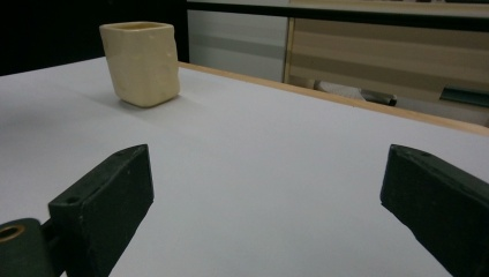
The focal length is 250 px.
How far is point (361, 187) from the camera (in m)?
0.234
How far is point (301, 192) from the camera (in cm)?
22.7
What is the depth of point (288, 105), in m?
0.399
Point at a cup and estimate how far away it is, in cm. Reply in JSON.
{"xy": [140, 46], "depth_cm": 32.5}
